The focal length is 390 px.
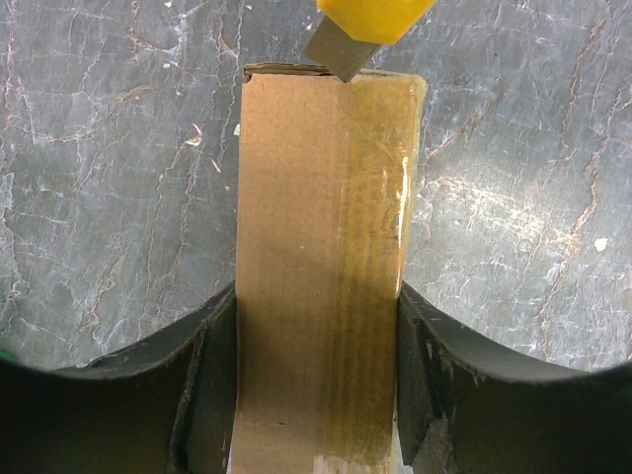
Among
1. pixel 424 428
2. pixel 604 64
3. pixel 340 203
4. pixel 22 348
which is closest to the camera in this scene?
pixel 424 428

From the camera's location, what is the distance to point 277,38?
0.661ft

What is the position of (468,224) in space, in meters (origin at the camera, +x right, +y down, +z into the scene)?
(0.078, -0.007, 0.207)

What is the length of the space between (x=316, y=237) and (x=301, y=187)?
0.052ft

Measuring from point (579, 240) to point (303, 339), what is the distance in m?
0.170

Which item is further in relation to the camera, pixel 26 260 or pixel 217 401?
pixel 26 260

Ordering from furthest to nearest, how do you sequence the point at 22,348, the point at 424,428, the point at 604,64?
1. the point at 22,348
2. the point at 604,64
3. the point at 424,428

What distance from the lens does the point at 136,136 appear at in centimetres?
20.8

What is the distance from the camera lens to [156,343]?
0.283ft

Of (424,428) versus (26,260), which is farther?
(26,260)

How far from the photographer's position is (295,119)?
115 millimetres

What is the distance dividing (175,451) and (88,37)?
22.0 cm

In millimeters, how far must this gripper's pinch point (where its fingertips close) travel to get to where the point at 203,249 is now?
90

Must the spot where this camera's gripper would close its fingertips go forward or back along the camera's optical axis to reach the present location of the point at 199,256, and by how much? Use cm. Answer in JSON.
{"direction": "forward", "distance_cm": 6.4}

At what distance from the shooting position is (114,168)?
0.689 feet

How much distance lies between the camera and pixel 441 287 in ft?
0.691

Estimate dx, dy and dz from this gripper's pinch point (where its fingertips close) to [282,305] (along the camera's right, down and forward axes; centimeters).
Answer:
(-1.0, 0.1, -2.9)

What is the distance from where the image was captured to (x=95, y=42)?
204 mm

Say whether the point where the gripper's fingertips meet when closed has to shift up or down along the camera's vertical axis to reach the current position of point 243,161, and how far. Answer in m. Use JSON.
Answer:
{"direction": "up", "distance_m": 0.043}

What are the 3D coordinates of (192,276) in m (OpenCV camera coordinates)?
(-0.072, 0.022, 0.214)

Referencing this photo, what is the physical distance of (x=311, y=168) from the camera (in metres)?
0.115

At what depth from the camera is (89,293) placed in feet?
0.711

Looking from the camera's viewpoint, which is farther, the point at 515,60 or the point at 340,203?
the point at 515,60

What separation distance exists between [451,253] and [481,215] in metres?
0.025

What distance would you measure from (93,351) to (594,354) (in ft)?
0.924

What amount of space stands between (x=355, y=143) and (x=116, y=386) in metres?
0.086

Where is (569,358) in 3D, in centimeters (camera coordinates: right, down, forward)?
(13.7, 6.7, 21.2)
